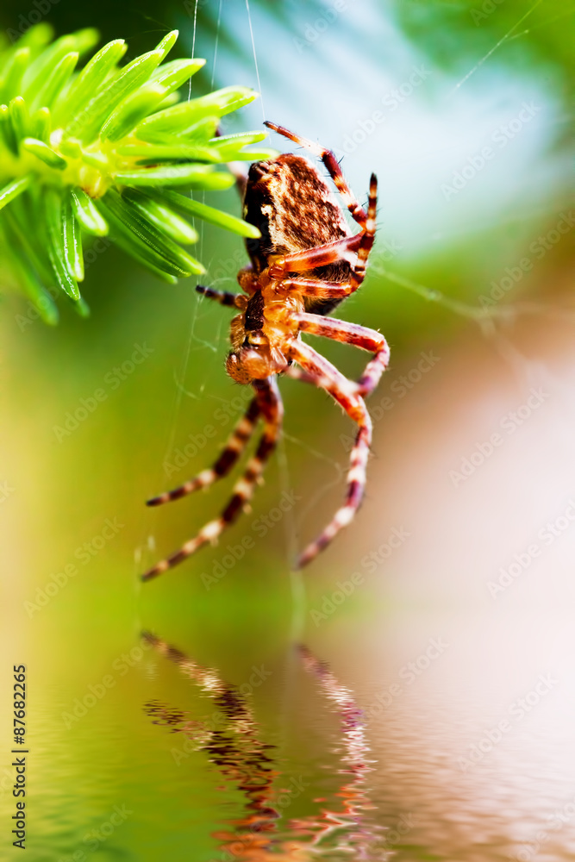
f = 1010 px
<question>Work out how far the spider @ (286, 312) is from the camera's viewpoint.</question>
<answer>5.7 centimeters</answer>
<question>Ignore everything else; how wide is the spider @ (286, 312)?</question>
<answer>1.1 centimeters</answer>
